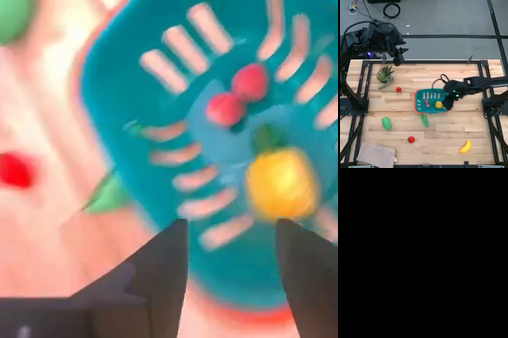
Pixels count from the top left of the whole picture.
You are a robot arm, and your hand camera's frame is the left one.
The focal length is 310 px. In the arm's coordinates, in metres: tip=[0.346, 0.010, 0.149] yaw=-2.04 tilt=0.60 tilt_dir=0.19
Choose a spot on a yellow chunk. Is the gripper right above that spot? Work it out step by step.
Yellow chunk: at (281, 183)
Going straight down, the gripper lands at: (294, 215)
Gap right in the picture ~ -0.002 m
Gap up in the picture ~ 0.024 m
Picture right, in the arm's axes = (cos(yaw), sin(yaw)) = (cos(-2.04), sin(-2.04)) = (-0.452, -0.892)
Picture up, in the arm's axes = (-sin(yaw), cos(yaw)) = (0.892, -0.452)
Move = gap right * picture right + gap up * picture up = -0.002 * (-0.452, -0.892) + 0.024 * (0.892, -0.452) = (0.022, -0.009) m
Target = tip + move = (0.346, 0.010) + (0.022, -0.009) = (0.368, 0.001) m
Length of the move = sqrt(0.022**2 + (-0.009)**2) = 0.024 m
Lined up (within 0.02 m)? 0.024 >= 0.02, so no
